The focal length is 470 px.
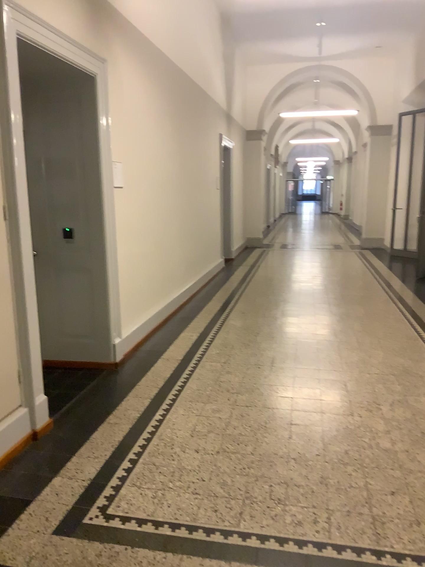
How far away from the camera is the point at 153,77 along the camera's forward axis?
489cm

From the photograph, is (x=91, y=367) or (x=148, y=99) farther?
(x=148, y=99)

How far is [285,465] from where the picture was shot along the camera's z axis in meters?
2.58

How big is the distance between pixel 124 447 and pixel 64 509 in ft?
1.89

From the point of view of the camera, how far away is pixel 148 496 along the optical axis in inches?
91.3

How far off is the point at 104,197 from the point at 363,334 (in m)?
2.91

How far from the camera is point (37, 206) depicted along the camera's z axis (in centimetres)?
389

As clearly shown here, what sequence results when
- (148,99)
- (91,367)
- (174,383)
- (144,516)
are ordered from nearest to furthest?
1. (144,516)
2. (174,383)
3. (91,367)
4. (148,99)

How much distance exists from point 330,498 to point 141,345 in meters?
2.65

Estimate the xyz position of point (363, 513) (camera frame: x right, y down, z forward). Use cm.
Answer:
(70, 110, 218)

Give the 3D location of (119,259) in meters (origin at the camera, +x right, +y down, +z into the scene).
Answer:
(-0.82, -0.16, 4.17)

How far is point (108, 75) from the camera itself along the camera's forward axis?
150 inches

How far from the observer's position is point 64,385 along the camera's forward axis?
11.9 feet

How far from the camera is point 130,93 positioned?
432 cm

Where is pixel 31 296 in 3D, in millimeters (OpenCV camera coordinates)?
(-1059, 114, 2758)

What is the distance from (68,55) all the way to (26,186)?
119 centimetres

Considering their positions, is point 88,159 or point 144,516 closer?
point 144,516

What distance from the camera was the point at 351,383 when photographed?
12.0ft

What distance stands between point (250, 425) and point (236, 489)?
68cm

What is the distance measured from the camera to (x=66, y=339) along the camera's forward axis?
160 inches

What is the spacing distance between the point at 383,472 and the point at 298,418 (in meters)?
0.69

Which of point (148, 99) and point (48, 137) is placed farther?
point (148, 99)

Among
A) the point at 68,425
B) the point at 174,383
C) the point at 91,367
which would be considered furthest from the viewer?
the point at 91,367
